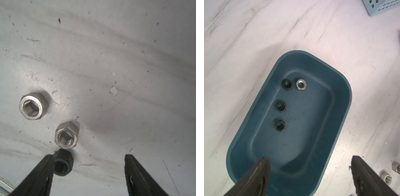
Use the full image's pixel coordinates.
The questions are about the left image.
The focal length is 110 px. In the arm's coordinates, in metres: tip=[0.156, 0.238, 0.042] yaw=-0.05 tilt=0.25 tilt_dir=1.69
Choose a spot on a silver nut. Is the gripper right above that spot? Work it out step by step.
Silver nut: at (66, 135)
Where the gripper would land: (91, 141)
Gap right in the picture ≈ -0.026 m
Gap up in the picture ≈ 0.008 m
Picture right, in the arm's axes = (cos(yaw), sin(yaw)) = (cos(-0.05), sin(-0.05)) = (0.999, -0.050)
Picture up, in the arm's axes = (-sin(yaw), cos(yaw)) = (0.050, 0.999)
Move = gap right · picture right + gap up · picture up = -0.026 · (0.999, -0.050) + 0.008 · (0.050, 0.999) = (-0.026, 0.009) m
Target = tip + move = (0.156, 0.238) + (-0.026, 0.009) = (0.130, 0.247) m
Length of the move = √((-0.026)² + 0.009²) = 0.028 m
Lined up (within 0.02 m)? 0.028 ≥ 0.02, so no
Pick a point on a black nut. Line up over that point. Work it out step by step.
Black nut: at (62, 164)
Where the gripper would land: (91, 141)
Gap right in the picture ≈ -0.031 m
Gap up in the picture ≈ -0.024 m
Picture right, in the arm's axes = (cos(yaw), sin(yaw)) = (cos(-0.05), sin(-0.05)) = (0.999, -0.050)
Picture up, in the arm's axes = (-sin(yaw), cos(yaw)) = (0.050, 0.999)
Move = gap right · picture right + gap up · picture up = -0.031 · (0.999, -0.050) + (-0.024) · (0.050, 0.999) = (-0.032, -0.022) m
Target = tip + move = (0.156, 0.238) + (-0.032, -0.022) = (0.124, 0.216) m
Length of the move = √((-0.032)² + (-0.022)²) = 0.039 m
Lined up before moving (within 0.02 m)? 0.039 ≥ 0.02, so no
